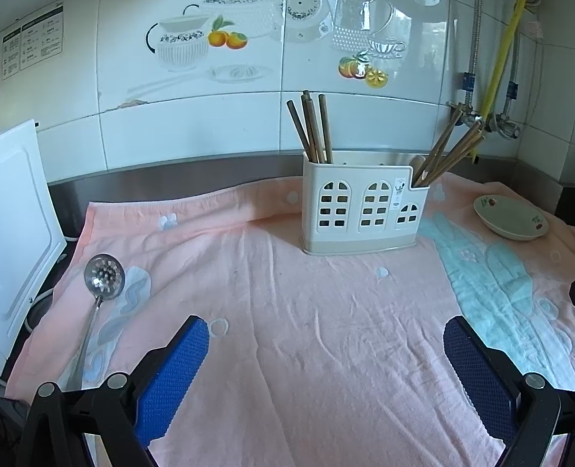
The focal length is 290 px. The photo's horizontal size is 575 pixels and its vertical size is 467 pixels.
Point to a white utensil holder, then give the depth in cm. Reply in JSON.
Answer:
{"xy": [364, 210], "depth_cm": 40.3}

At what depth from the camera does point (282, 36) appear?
15.88 inches

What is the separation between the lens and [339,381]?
25.6 cm

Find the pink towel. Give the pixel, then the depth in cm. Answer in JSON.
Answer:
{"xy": [323, 333], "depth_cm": 30.9}

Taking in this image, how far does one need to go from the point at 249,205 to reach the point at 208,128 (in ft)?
0.502

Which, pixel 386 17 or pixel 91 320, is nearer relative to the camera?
pixel 91 320

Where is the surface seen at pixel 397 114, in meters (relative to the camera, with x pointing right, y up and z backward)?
(0.209, 0.236, -0.511)

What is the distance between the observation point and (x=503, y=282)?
1.182 ft

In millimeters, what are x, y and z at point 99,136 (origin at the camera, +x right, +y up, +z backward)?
(-343, 170, -425)

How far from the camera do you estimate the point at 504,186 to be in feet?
1.872

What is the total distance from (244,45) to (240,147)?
0.179 metres

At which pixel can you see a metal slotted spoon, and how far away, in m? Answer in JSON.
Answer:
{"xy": [101, 278], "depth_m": 0.342}

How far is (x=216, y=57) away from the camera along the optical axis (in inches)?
15.92

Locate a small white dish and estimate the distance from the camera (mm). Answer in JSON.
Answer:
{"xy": [511, 216], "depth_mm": 516}

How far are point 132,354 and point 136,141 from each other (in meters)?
0.353

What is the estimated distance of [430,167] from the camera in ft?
1.278

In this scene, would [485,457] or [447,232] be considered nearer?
[485,457]

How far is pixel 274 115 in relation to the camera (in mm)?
477

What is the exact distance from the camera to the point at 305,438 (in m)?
0.206

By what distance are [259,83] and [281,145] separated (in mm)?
119

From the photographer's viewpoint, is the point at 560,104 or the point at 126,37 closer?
the point at 126,37
